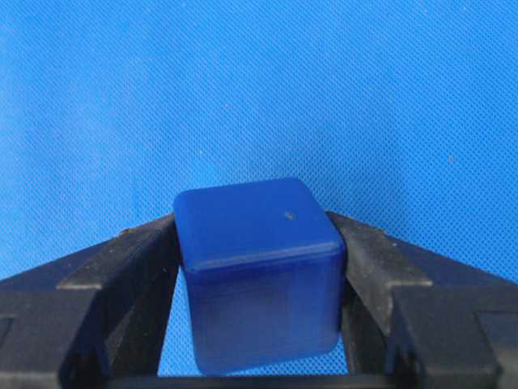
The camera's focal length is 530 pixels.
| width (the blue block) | 37 mm |
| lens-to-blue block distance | 117 mm |
